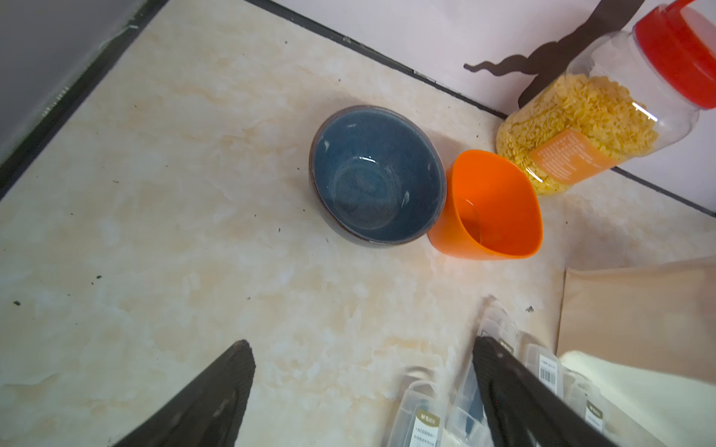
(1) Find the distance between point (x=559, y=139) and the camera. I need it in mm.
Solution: 310 millimeters
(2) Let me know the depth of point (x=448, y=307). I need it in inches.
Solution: 11.1 inches
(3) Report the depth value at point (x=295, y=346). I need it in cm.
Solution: 22.5 centimeters
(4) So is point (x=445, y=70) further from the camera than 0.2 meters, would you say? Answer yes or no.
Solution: yes
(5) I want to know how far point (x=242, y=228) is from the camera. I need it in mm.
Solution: 244 millimeters
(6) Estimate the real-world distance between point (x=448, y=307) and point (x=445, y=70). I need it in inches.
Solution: 13.9 inches
